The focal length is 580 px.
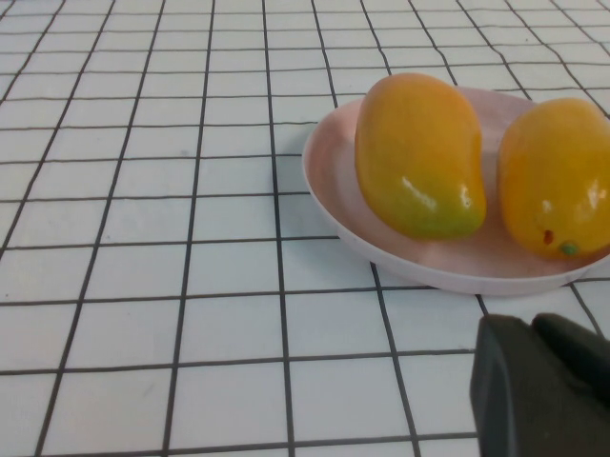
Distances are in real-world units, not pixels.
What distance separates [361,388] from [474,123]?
15.9 cm

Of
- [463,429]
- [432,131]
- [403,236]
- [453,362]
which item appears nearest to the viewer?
[463,429]

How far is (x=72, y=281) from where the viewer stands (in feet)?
0.953

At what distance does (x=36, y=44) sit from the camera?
49.0cm

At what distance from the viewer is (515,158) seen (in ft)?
0.977

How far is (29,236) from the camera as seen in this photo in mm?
314

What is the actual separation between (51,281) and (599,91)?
0.408 m

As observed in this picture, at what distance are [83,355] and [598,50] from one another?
0.476 m

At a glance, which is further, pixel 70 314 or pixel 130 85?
pixel 130 85

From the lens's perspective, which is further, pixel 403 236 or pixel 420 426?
pixel 403 236

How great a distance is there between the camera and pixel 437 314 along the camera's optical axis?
0.912 ft

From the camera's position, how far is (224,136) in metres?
0.391

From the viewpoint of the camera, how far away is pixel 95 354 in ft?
0.847

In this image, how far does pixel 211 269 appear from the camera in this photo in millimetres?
298

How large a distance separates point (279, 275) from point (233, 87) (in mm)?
204

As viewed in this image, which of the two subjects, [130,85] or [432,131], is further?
[130,85]

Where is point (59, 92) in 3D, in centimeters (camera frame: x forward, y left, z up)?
(43.0, 17.8, 11.0)

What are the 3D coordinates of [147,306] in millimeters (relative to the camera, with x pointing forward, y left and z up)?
(279, 74, -31)

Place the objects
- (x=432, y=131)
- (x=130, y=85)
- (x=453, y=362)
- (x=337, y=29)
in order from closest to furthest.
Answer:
(x=453, y=362)
(x=432, y=131)
(x=130, y=85)
(x=337, y=29)

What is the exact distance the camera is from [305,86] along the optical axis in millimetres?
446

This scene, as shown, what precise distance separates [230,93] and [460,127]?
0.653ft

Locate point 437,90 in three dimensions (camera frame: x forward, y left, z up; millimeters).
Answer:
(317, -74, 82)

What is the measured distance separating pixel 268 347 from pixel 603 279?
17.5cm
